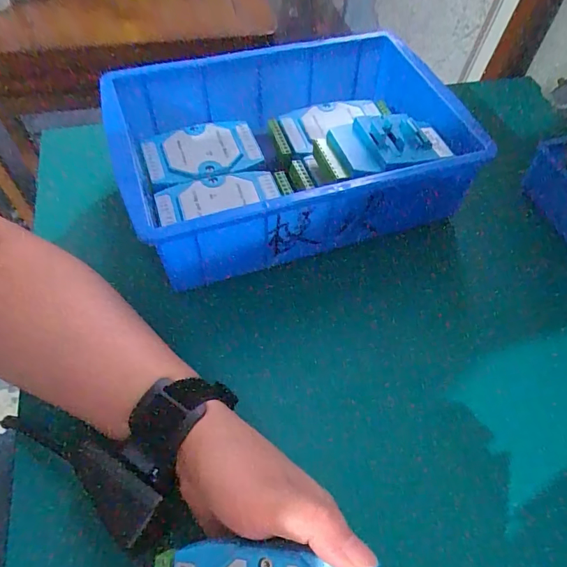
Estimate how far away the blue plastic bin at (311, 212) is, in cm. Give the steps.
Edges: (122, 200), (466, 107)
Real span ≈ 32.8 cm
Span in pixels = √((466 − 122)² + (200 − 107)²) = 356 px
Focal length ≈ 440 px
Distance = focal length × real span / span in pixels = 440 × 32.8 / 356 = 40.5 cm
